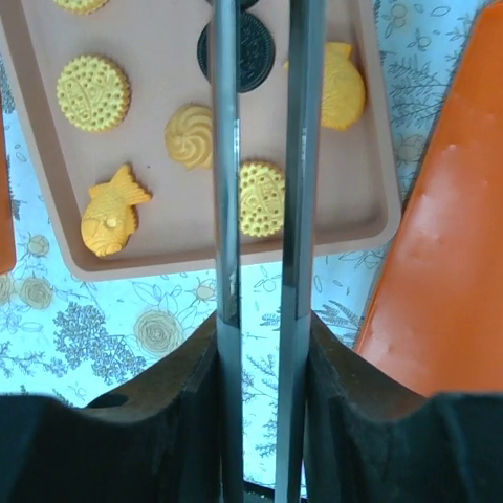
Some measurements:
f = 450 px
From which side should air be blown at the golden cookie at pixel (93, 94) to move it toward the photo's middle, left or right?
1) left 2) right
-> 1
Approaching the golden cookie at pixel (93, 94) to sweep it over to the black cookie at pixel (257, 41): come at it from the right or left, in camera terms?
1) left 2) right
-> 1
